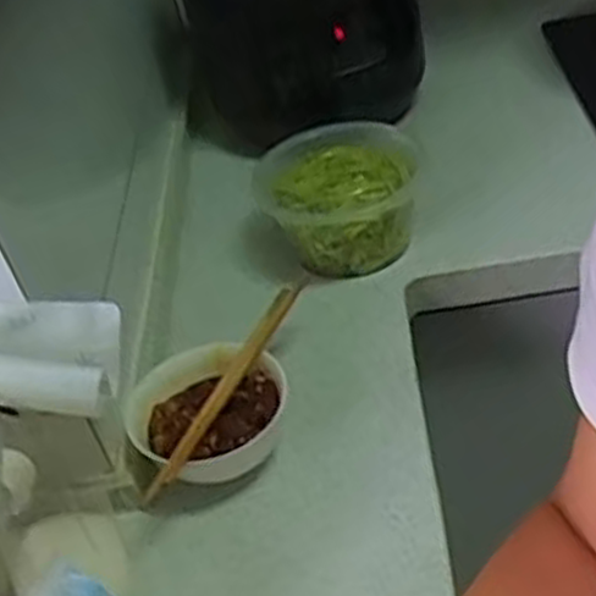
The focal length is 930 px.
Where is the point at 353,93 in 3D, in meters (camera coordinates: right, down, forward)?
(0.062, -0.226, 1.025)

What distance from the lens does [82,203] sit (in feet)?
3.810

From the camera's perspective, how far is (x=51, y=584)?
545 millimetres

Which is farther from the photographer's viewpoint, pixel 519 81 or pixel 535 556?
pixel 519 81

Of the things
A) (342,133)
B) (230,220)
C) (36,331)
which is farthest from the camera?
(230,220)

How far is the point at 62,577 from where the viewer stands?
55.0cm

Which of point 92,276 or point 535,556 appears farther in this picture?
point 92,276

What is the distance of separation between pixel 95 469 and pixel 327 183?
363 mm

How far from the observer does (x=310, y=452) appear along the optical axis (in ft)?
2.464

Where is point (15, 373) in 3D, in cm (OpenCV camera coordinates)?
(-16.9, 4.6, 57.7)

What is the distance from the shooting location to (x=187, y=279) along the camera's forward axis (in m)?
1.143

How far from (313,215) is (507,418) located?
1.187 ft

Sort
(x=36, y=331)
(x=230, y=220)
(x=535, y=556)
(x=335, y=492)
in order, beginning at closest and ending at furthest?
1. (x=535, y=556)
2. (x=36, y=331)
3. (x=335, y=492)
4. (x=230, y=220)

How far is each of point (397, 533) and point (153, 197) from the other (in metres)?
0.578

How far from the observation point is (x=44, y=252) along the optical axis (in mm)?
1167

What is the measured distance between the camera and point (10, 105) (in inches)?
31.51

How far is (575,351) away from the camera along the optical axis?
33.1 cm

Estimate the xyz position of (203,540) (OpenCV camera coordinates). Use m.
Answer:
(-0.071, 0.185, 0.713)

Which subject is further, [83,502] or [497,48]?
[497,48]

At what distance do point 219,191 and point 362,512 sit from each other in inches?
22.05

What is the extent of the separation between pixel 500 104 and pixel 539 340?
0.349m

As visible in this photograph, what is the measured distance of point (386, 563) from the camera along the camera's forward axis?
65.6cm

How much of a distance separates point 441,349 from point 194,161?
15.01 inches
